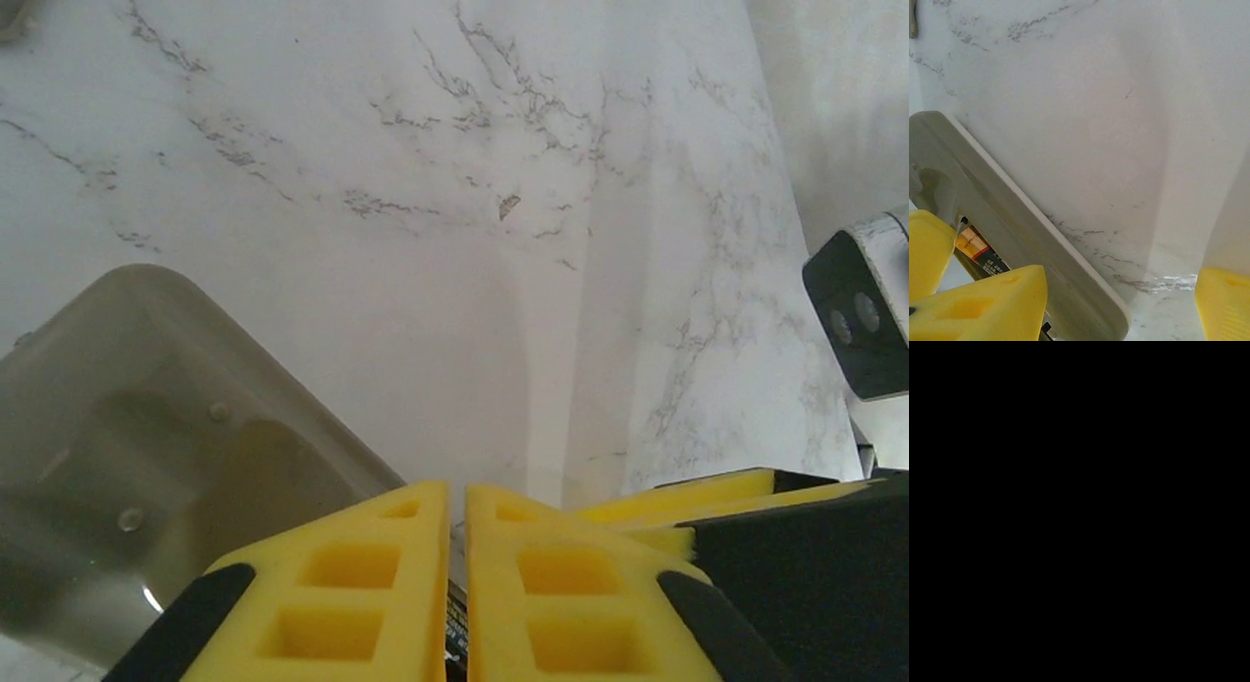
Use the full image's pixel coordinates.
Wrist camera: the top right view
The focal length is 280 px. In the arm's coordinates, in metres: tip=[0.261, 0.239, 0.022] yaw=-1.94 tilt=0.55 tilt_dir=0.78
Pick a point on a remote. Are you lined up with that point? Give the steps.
Remote: at (1014, 227)
Where the gripper would land: (1138, 264)
Gap right in the image: about -0.037 m
Gap up in the image: about 0.015 m
Image right, in the arm's axes = (cos(yaw), sin(yaw)) = (cos(-1.94), sin(-1.94)) = (-0.361, -0.933)
Image up, in the arm's axes = (-sin(yaw), cos(yaw)) = (0.933, -0.361)
Move = gap right * image right + gap up * image up = -0.037 * (-0.361, -0.933) + 0.015 * (0.933, -0.361) = (0.027, 0.029) m
Goal = tip + move = (0.261, 0.239) + (0.027, 0.029) = (0.288, 0.268) m
Length of the move = sqrt(0.027^2 + 0.029^2) = 0.040 m
Lined up (within 0.02 m)? 0.040 >= 0.02, so no
